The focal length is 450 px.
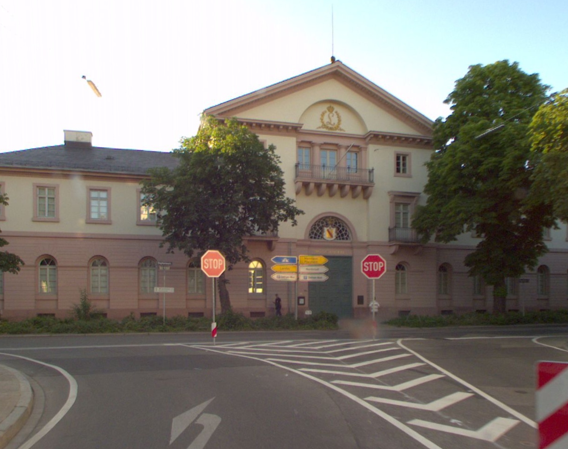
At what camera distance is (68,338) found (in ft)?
55.8

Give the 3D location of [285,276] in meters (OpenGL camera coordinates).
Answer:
(0.04, -2.90, -25.10)

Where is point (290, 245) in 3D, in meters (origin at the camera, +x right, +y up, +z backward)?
(0.31, -1.46, -30.81)

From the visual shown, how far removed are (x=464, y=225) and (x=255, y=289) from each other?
13.9 meters

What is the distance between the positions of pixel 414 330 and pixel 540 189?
8.17m

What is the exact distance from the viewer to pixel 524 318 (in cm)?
2854

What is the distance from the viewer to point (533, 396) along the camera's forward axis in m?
3.60

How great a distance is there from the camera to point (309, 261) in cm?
2573

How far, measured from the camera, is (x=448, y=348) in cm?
1380

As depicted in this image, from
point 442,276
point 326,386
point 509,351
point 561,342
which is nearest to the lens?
point 326,386

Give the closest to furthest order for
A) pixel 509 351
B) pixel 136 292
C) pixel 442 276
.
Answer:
pixel 509 351 < pixel 136 292 < pixel 442 276

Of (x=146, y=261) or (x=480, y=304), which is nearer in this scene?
(x=146, y=261)

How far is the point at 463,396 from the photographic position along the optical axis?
6751 millimetres

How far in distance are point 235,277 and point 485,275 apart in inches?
632

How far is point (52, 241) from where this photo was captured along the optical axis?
1058 inches

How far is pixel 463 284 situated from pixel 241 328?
20.0 m

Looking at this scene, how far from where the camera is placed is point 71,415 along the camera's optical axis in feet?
18.5

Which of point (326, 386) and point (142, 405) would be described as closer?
point (142, 405)

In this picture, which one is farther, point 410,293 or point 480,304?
point 480,304

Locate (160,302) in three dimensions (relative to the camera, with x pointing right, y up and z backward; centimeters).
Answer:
(-810, -496, -2827)

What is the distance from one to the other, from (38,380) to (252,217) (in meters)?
17.8

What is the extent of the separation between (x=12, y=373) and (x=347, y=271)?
26408 mm

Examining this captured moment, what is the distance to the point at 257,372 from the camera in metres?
9.19
